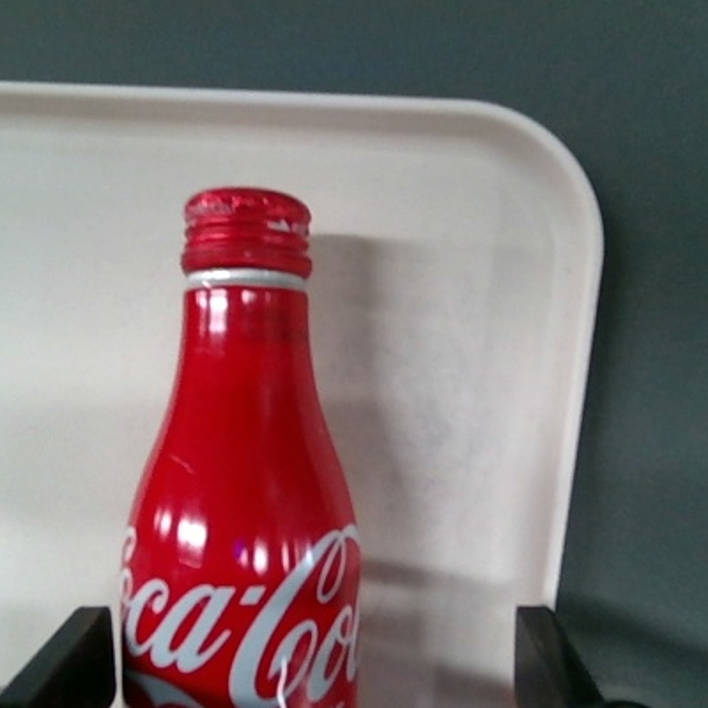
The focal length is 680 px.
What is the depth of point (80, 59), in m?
0.202
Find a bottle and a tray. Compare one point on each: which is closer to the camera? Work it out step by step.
Bottle: at (241, 556), depth ≈ 13.0 cm
Tray: at (6, 464), depth ≈ 20.3 cm
Compare the depths: 13.0 < 20.3
Answer: bottle
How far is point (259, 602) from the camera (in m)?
0.129
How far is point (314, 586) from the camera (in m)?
0.133
